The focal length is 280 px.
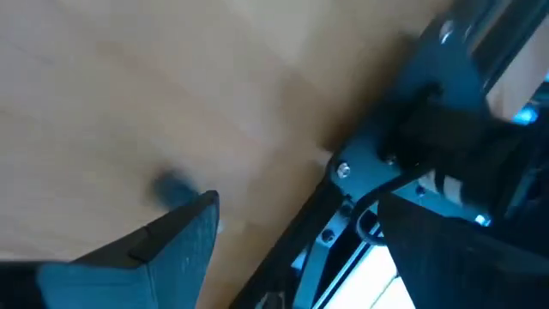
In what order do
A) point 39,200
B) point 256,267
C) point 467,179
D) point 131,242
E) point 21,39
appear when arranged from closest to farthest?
point 131,242 → point 21,39 → point 39,200 → point 467,179 → point 256,267

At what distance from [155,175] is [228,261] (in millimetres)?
80

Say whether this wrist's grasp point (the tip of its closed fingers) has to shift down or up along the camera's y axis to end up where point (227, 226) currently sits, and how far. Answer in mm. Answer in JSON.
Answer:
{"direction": "down", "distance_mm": 26}

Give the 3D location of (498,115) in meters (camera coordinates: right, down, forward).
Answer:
(0.115, -0.020, 0.140)

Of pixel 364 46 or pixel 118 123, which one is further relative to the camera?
pixel 364 46

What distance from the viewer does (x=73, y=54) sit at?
110mm

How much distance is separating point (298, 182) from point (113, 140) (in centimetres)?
10.9

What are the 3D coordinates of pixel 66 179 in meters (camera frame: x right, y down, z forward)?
(-0.095, 0.011, 0.125)

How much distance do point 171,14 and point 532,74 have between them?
282 millimetres

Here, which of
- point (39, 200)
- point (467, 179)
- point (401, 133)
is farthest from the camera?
point (401, 133)

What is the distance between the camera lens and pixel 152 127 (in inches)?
5.23

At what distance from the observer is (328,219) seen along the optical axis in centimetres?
16.7

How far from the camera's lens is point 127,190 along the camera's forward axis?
0.14 metres

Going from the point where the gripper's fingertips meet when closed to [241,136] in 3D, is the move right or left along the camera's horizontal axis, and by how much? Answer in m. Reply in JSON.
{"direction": "left", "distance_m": 0.029}

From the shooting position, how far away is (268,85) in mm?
150

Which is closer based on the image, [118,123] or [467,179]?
[118,123]

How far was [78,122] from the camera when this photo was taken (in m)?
0.12

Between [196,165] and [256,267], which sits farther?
[256,267]

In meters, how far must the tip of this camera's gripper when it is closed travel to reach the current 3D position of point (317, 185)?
0.09

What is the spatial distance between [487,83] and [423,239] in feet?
0.61

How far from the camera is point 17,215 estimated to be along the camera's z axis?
122 millimetres

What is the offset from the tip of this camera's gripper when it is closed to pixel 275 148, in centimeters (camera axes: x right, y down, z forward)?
(-0.9, -2.3, 5.7)

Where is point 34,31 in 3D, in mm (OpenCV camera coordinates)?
(-89, -46, 102)

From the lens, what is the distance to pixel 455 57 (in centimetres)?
16.9

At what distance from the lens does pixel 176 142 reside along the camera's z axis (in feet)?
0.46

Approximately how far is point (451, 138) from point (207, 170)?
0.436ft

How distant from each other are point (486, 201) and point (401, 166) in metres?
0.05
